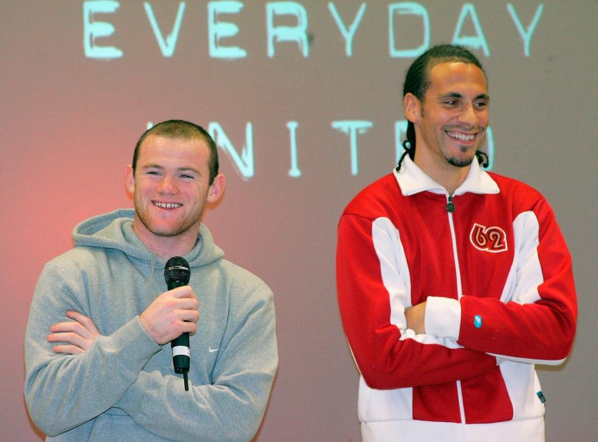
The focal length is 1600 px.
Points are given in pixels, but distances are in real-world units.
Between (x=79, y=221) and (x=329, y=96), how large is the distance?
1172 millimetres

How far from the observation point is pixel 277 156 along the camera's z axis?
21.9 ft

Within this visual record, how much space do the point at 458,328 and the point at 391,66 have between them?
2609 mm

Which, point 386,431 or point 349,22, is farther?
point 349,22

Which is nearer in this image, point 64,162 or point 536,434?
point 536,434

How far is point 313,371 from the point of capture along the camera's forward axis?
6527 millimetres

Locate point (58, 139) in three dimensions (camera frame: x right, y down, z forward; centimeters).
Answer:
(-98, -33, 655)

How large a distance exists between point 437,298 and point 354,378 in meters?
2.04

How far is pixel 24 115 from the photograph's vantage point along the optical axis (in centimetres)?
654

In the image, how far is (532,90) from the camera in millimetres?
6953

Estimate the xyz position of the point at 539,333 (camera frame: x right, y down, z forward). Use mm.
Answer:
(673, 314, 4484)

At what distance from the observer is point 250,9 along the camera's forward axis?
674 cm

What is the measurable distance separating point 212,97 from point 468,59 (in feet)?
5.58

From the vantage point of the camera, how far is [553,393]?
668cm

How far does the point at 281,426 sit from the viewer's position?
646 centimetres

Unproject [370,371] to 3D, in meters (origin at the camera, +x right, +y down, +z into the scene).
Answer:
(0.20, 0.42, 4.49)

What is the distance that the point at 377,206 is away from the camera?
4937 mm

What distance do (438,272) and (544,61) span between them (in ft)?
8.14

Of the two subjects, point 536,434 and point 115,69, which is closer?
point 536,434

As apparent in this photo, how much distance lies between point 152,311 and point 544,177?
3107mm

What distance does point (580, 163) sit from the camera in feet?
22.7
